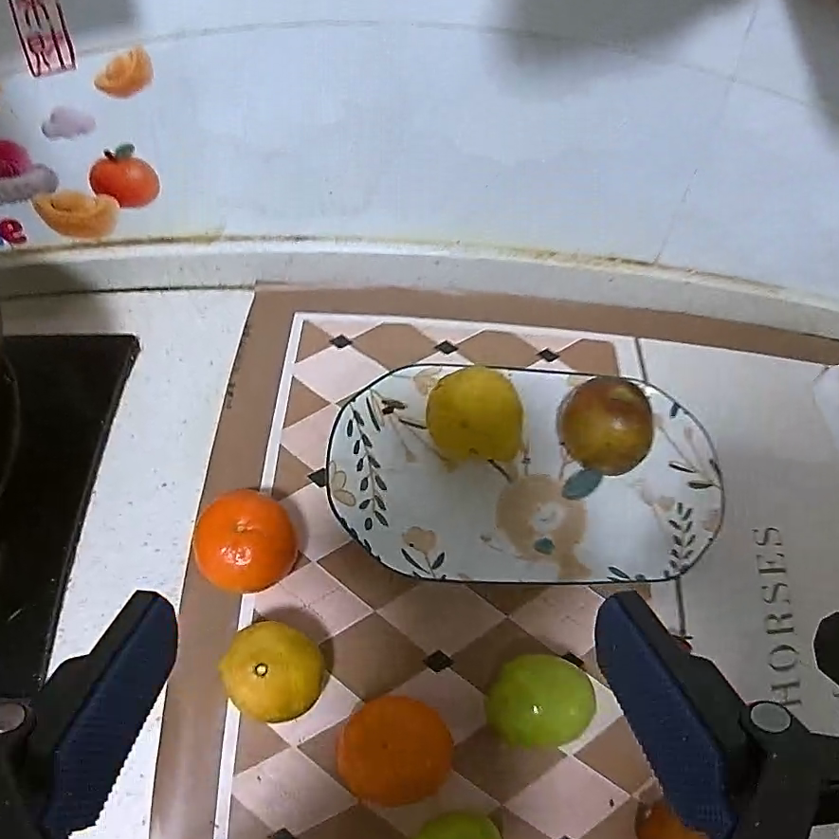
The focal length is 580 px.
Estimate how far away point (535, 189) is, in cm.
39.4
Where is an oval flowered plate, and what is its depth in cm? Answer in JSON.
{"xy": [683, 538], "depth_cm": 34.9}
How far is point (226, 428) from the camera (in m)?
0.41
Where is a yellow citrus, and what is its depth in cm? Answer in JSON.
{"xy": [274, 667], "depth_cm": 27.8}
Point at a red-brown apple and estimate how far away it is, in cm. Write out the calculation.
Pixel: (605, 425)
Edge pixels: (605, 376), (605, 474)
Span in pixels = 474 - 376 = 98 px
True span ~ 6.3 cm
Depth = focal length * true span / span in pixels = 580 * 6.3 / 98 = 37.3 cm
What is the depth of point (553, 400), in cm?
40.4
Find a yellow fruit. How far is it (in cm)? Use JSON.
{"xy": [470, 411], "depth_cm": 34.7}
